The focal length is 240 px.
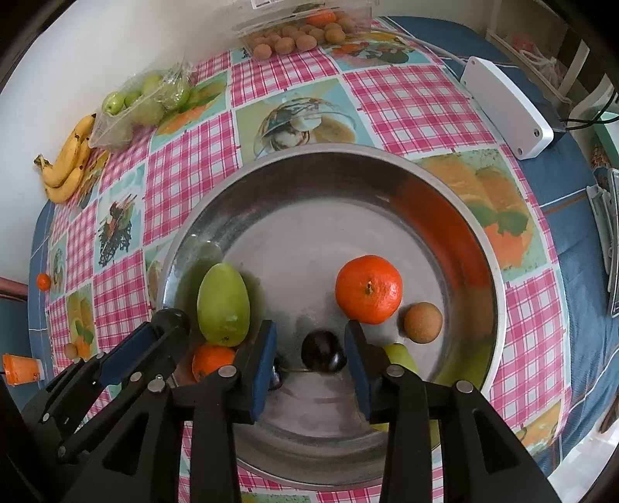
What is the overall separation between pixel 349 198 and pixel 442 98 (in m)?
0.160

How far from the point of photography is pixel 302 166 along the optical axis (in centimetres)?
15.1

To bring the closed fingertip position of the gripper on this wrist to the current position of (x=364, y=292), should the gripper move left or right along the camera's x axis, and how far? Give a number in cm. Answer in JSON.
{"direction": "right", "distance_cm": 2.8}

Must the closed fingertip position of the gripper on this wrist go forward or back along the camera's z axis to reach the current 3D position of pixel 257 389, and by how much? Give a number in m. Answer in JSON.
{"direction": "back", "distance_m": 0.056}

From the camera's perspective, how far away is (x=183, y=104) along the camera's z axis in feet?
0.763

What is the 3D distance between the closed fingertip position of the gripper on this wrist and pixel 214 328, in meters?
0.060

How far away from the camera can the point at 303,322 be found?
6.23 inches

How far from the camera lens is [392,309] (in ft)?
0.403

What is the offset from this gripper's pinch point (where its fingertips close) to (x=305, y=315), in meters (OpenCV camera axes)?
(-0.003, -0.003, 0.030)

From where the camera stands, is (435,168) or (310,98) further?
(310,98)

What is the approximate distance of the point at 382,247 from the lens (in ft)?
0.507

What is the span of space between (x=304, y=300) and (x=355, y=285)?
4.8cm

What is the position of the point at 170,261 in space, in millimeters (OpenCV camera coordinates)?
(-99, -3, 151)

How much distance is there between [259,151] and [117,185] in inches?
8.66

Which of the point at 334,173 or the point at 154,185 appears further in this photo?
the point at 154,185

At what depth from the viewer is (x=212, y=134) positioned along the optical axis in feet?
0.674

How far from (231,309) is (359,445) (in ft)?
0.425

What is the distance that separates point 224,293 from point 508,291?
0.664 feet

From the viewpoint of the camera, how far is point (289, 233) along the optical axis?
0.169 m

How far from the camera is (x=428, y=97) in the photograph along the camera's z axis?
0.167 metres

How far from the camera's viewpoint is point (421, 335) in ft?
0.410

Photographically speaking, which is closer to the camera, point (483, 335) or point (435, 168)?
point (483, 335)

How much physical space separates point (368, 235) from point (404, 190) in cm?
4.0

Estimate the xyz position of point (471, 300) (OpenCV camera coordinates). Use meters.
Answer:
(0.103, 0.022, 0.124)

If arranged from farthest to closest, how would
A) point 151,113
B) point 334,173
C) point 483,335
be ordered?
1. point 151,113
2. point 334,173
3. point 483,335

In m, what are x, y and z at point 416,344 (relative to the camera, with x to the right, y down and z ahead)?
(0.071, 0.052, 0.139)

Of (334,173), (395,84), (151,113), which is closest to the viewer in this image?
(334,173)
